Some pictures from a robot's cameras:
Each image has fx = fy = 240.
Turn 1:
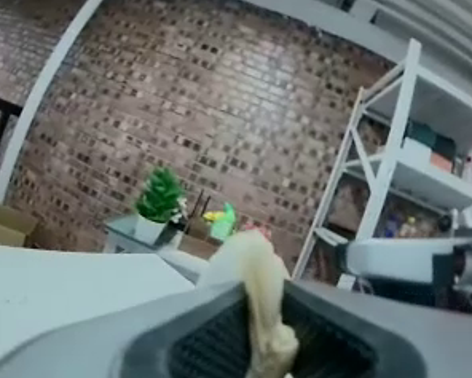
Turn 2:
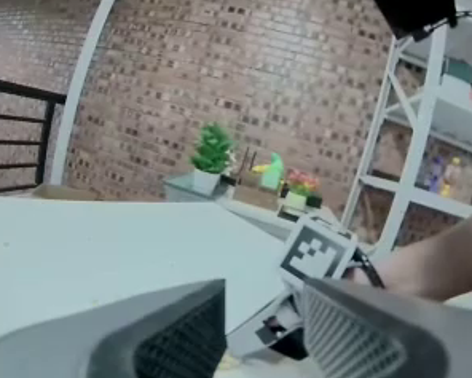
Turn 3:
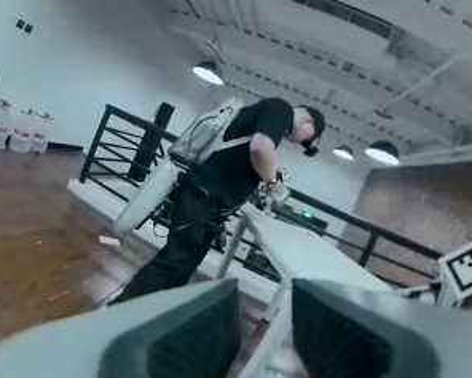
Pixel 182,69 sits 5.23 m from the camera.
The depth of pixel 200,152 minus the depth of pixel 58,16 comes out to -1.10 m.
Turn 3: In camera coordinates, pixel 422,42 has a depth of 1.81 m.
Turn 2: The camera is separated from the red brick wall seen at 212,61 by 1.46 m.
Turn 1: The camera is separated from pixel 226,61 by 1.46 m.
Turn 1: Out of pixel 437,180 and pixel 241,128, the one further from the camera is pixel 241,128.
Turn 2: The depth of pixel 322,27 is 1.28 m.
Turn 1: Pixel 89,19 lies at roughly 1.52 m from the camera.
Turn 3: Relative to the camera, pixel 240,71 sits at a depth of 5.08 m.
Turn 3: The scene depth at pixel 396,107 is 3.12 m.
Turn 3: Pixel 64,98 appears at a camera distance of 2.92 m.
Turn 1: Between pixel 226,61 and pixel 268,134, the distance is 0.58 m.
